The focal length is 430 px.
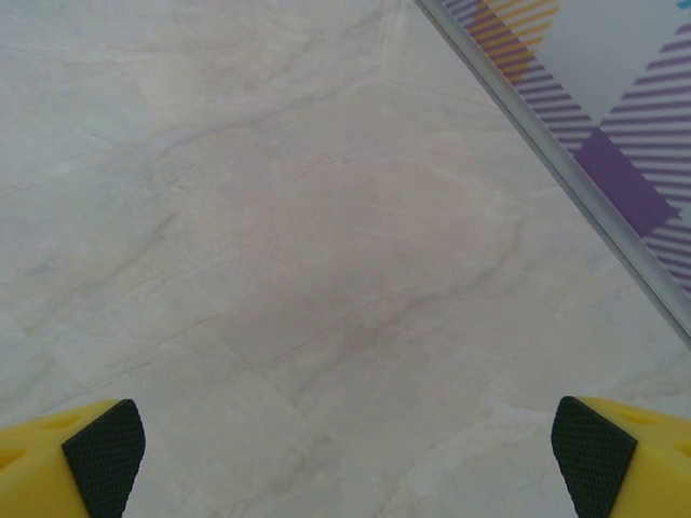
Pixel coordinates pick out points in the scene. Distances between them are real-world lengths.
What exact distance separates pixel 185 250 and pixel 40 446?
0.575 feet

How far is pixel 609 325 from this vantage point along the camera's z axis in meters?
0.235

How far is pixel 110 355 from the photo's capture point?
0.207m

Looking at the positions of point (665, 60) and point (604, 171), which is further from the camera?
point (604, 171)

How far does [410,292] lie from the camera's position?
0.773 feet

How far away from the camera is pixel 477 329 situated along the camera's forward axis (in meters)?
0.228

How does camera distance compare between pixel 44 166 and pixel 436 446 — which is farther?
pixel 44 166

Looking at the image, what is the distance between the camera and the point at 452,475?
0.194 m

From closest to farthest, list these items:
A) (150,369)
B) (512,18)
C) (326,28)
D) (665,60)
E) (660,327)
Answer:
1. (150,369)
2. (660,327)
3. (665,60)
4. (326,28)
5. (512,18)

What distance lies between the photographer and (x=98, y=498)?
79mm

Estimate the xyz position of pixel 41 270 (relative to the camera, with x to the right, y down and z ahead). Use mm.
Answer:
(-160, 5, 226)

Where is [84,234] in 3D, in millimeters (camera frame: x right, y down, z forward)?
(-144, -15, 237)

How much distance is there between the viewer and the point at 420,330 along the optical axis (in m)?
0.226

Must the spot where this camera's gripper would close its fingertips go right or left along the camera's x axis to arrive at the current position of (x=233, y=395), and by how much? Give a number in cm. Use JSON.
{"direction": "left", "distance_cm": 5.3}

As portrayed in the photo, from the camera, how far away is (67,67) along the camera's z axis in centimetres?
29.6

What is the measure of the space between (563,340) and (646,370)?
45mm

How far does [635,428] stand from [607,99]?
33.1 centimetres

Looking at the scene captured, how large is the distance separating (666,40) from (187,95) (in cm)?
32.2

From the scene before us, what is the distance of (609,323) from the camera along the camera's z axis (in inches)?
9.27

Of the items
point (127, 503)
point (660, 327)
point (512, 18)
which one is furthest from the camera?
point (512, 18)

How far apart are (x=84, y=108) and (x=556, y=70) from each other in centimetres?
36.6

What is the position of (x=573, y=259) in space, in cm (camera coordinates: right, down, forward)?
(14.0, -0.1, 25.4)

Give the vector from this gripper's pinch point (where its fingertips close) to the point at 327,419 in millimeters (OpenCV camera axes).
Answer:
(-8, 40, 109)

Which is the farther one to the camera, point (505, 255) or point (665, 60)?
point (665, 60)

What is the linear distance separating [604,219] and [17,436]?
31.2 centimetres

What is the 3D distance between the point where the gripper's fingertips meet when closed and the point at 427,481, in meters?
0.125

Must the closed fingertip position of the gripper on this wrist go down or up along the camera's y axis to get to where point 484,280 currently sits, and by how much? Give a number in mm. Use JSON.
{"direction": "up", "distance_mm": 24}
